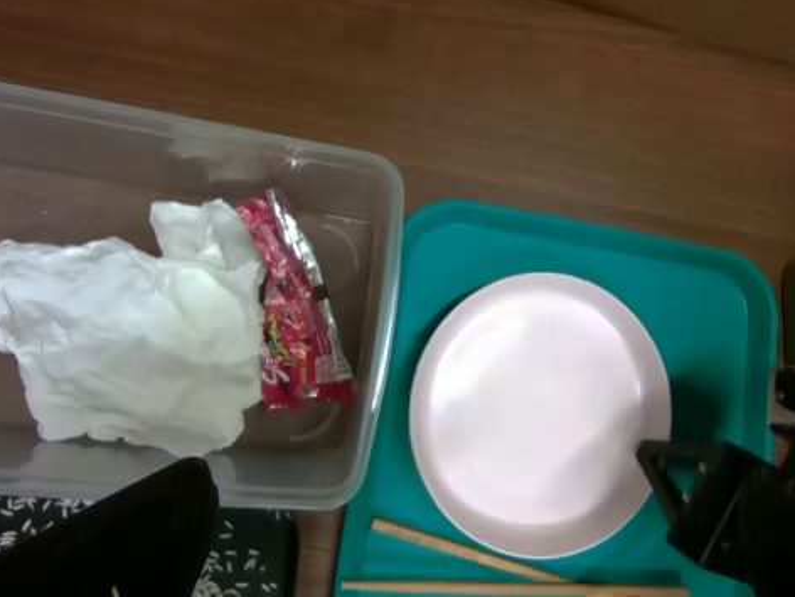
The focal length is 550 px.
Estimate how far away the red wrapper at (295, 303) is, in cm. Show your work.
True size ~ 13.0 cm
Edges: (280, 196), (309, 401)
Size in the image = sqrt((309 - 280)**2 + (401 - 196)**2) = 207 px
Distance = focal length * true size / size in the image = 550 * 13.0 / 207 = 34.5 cm
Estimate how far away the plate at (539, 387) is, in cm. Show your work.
True size ~ 19.1 cm
Edges: (495, 548), (581, 280)
Size in the image = sqrt((581 - 495)**2 + (548 - 280)**2) = 281 px
Distance = focal length * true size / size in the image = 550 * 19.1 / 281 = 37.4 cm
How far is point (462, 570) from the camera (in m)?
0.37
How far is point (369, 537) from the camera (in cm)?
35.8
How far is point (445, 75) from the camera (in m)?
0.42
